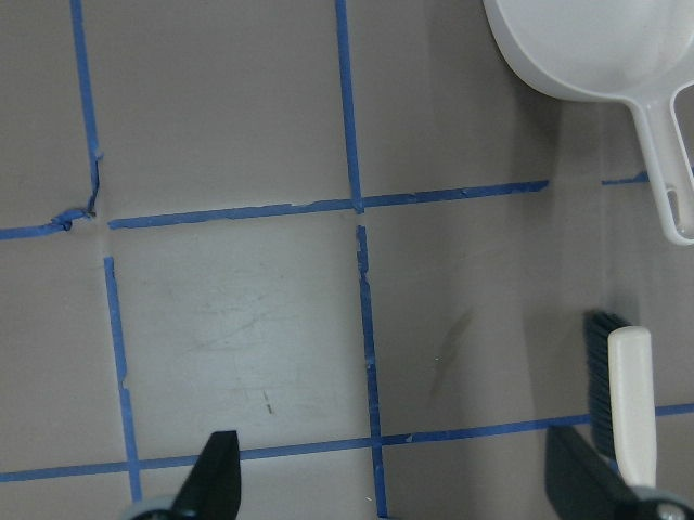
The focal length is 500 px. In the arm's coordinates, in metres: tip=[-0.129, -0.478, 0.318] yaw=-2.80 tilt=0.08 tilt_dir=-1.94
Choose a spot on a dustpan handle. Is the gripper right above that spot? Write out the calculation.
Dustpan handle: pixel (666, 157)
Going straight down, the gripper lands at: (348, 303)
Offset right in the image ≈ 0.260 m
Offset up in the image ≈ 0.126 m
Image right, in the arm's axes = (cos(yaw), sin(yaw)) = (cos(-2.80), sin(-2.80)) = (-0.942, -0.335)
Image up, in the arm's axes = (-sin(yaw), cos(yaw)) = (0.335, -0.942)
Move = offset right × image right + offset up × image up = 0.260 × (-0.942, -0.335) + 0.126 × (0.335, -0.942) = (-0.203, -0.206) m
New position = tip + move = (-0.129, -0.478) + (-0.203, -0.206) = (-0.332, -0.684) m
Length of the move = √((-0.203)² + (-0.206)²) = 0.289 m
Lined up (within 0.02 m)? 0.289 ≥ 0.02, so no
